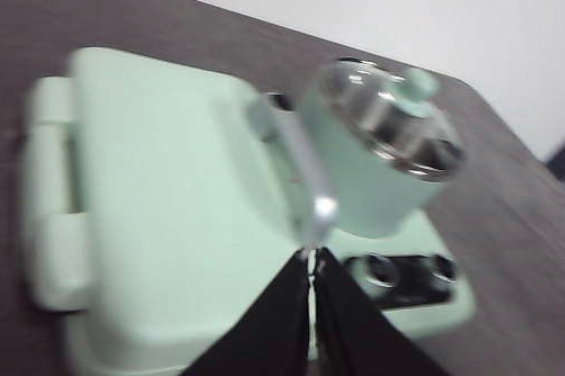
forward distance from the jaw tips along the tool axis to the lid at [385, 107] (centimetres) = 32.5
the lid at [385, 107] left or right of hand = right
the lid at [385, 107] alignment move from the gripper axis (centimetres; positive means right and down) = (6.3, 5.7)
